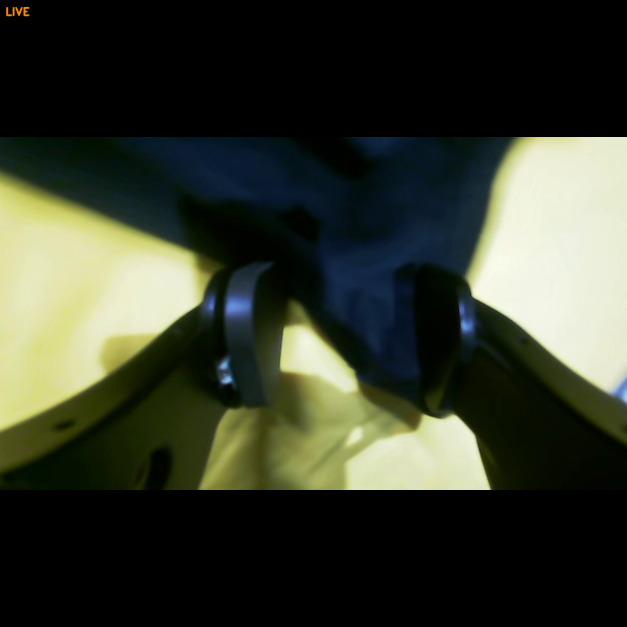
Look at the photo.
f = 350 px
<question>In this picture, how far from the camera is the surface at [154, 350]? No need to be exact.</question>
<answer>About 3in</answer>
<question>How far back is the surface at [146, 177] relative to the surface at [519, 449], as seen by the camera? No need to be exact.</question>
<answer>About 2in</answer>
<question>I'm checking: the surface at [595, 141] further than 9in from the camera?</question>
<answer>No</answer>
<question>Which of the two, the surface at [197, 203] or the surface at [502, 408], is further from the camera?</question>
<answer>The surface at [197, 203]</answer>
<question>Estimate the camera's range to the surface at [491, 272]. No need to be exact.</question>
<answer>About 6in</answer>
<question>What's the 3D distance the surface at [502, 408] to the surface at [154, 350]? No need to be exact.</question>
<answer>About 3in</answer>
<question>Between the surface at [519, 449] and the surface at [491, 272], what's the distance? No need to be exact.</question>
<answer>About 5in</answer>
